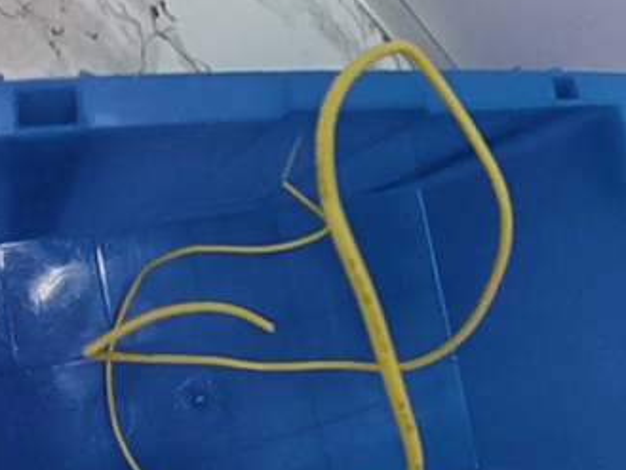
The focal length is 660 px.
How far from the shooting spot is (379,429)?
0.250m

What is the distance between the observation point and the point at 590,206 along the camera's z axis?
0.199 meters

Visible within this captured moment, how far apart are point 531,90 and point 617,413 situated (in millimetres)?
114

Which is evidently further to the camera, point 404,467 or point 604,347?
point 404,467

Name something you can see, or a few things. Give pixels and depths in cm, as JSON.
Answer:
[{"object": "blue bin", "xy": [282, 97], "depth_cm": 13.1}]

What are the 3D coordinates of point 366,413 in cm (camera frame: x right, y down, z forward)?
(2.0, 7.0, 24.9)

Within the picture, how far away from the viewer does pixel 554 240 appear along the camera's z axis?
0.215 meters

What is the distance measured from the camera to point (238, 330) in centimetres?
23.3

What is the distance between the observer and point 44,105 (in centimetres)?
11.0

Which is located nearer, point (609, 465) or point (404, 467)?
point (609, 465)

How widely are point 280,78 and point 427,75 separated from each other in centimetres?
3.5

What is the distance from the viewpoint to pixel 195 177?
166 mm

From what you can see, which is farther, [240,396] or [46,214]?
[240,396]

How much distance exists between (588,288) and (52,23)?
212 mm

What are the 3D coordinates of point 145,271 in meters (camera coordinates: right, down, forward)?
(-0.057, 0.013, 0.221)

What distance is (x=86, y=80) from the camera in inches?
4.47

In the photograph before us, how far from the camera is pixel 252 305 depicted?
237mm

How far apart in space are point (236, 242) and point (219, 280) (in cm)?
1.5
